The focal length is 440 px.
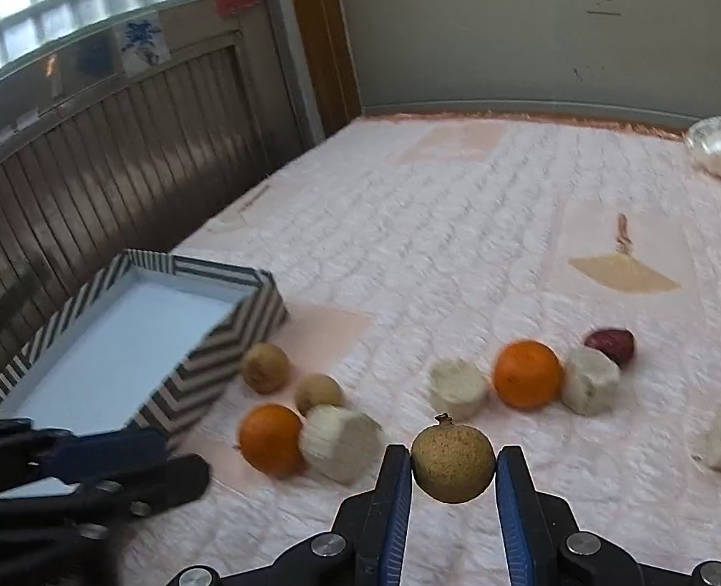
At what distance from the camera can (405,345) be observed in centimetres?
24.7

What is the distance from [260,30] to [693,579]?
824 mm

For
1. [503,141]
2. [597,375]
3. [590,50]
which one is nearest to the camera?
[597,375]

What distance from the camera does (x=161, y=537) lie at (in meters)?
0.18

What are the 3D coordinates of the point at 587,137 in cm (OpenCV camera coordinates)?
(26.0, -19.5, 45.4)

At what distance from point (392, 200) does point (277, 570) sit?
366 mm

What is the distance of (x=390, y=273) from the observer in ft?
1.01

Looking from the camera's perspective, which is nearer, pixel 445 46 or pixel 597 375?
pixel 597 375

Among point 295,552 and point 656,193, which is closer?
point 295,552

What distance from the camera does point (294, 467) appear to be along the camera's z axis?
0.632ft

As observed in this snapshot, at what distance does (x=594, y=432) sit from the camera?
171 mm

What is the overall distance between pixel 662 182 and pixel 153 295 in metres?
0.49

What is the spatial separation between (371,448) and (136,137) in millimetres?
545

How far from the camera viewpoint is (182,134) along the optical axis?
0.59m

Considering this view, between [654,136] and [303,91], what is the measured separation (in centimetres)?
58.6

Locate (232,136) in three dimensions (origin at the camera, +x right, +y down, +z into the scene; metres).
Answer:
(-0.215, -0.255, 0.668)

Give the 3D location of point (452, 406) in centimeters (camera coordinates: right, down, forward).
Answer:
(4.1, 5.1, 19.2)

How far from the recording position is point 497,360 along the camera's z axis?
0.20 m

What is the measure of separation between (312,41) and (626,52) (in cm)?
53.2

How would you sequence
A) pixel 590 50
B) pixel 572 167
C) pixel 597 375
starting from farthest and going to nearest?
pixel 590 50
pixel 572 167
pixel 597 375

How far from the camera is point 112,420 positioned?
260 mm

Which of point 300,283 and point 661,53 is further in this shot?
point 661,53

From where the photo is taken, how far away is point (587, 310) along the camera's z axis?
0.23 meters
